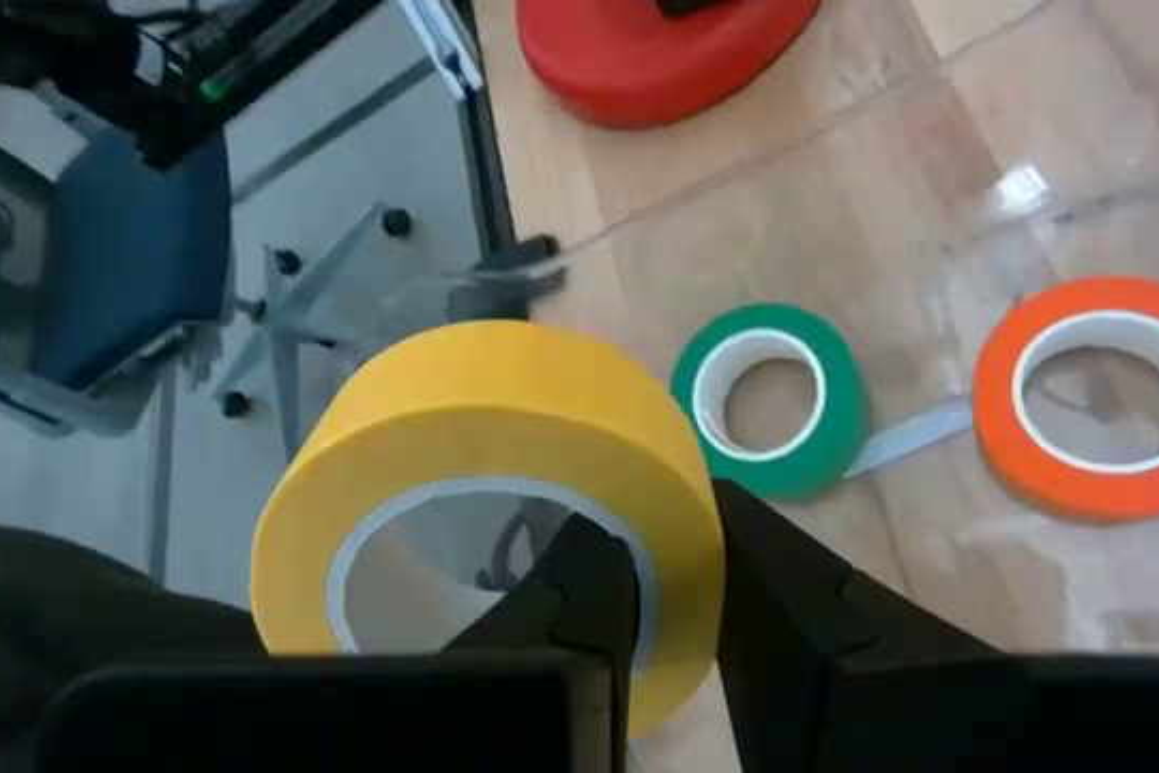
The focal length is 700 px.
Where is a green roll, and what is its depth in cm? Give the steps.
Pixel: (769, 331)
Edges: (734, 312), (817, 493)
Apparent size = √((817 − 734)² + (493 − 312)²) = 199 px
True size ≈ 6.5 cm
Distance from the camera = focal length × true size ÷ apparent size = 700 × 6.5 ÷ 199 = 22.9 cm
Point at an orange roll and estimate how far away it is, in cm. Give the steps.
Pixel: (1132, 314)
Edges: (1122, 278), (1122, 520)
Apparent size = 520 − 278 = 242 px
True size ≈ 6.4 cm
Distance from the camera = focal length × true size ÷ apparent size = 700 × 6.4 ÷ 242 = 18.5 cm
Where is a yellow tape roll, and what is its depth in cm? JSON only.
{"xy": [501, 406], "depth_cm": 7.4}
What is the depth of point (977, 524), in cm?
20.7
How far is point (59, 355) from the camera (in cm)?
116.1
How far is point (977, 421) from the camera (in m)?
0.19
